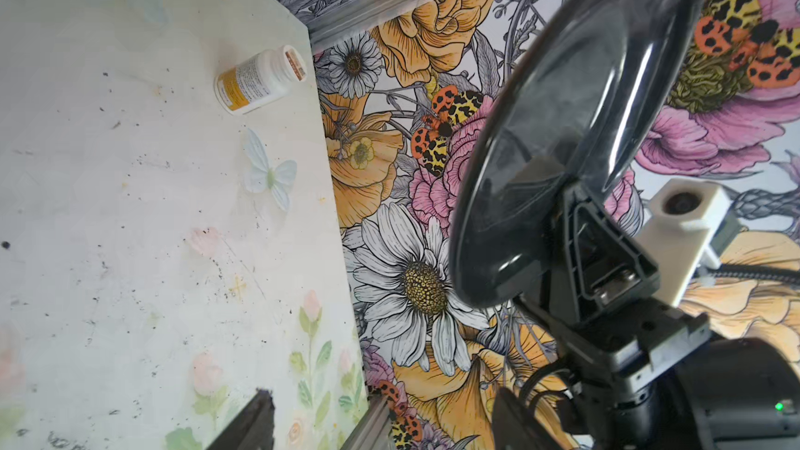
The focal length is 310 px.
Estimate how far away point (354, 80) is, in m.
0.644
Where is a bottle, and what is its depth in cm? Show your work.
Pixel: (260, 78)
Endpoints: (217, 99), (303, 60)
Span in pixels = sqrt((303 - 217)^2 + (99 - 60)^2) = 94 px
Actual span ≈ 11.4 cm
Distance from the camera = focal length * actual span / span in pixels = 310 * 11.4 / 94 = 37.6 cm
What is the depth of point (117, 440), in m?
0.248
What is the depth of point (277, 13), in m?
0.524
